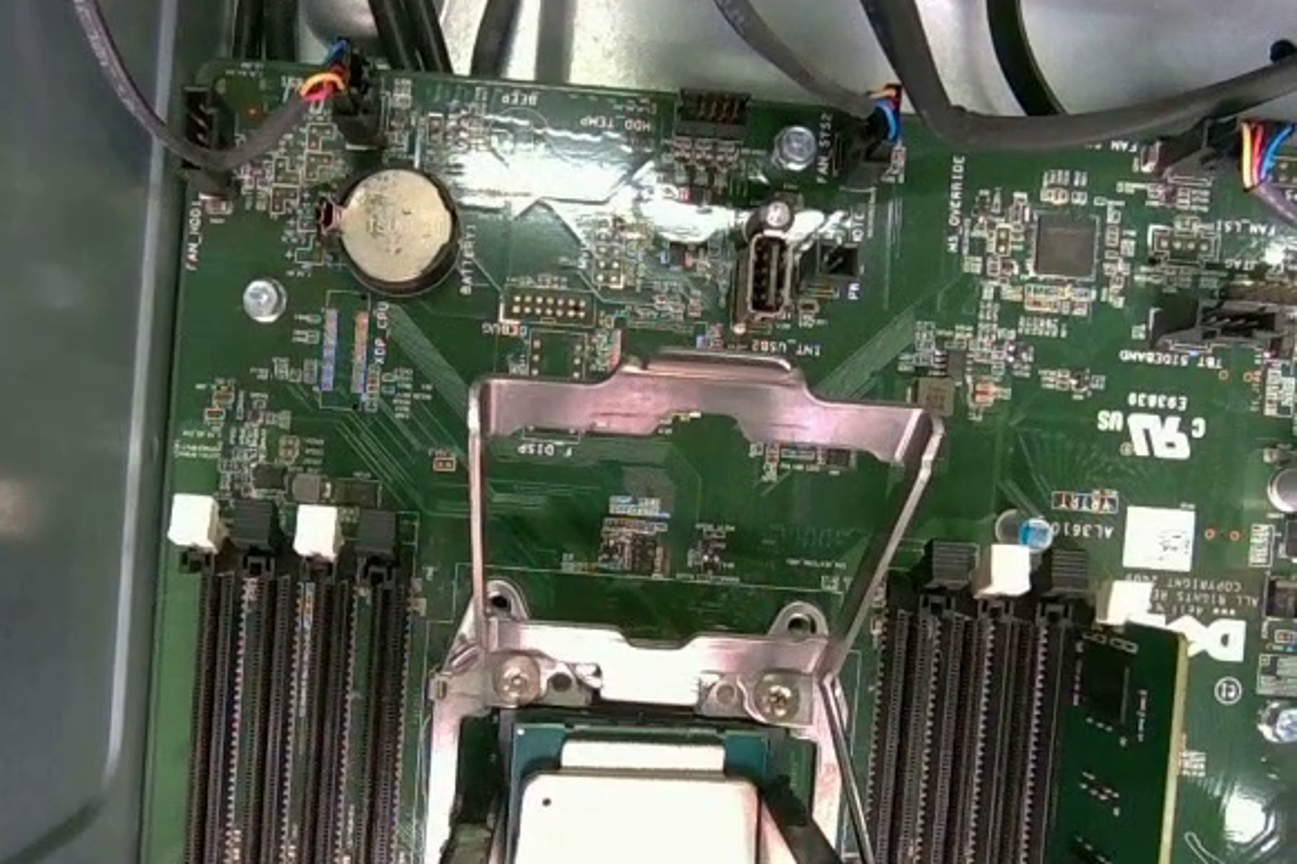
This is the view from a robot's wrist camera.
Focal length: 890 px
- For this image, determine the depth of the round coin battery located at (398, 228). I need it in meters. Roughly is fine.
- Around 0.16 meters.
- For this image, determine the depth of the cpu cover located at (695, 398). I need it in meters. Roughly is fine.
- Around 0.11 meters.
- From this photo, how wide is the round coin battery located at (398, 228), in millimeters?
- Around 22 millimeters.
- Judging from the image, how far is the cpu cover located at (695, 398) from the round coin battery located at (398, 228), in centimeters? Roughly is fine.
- Around 7 centimeters.
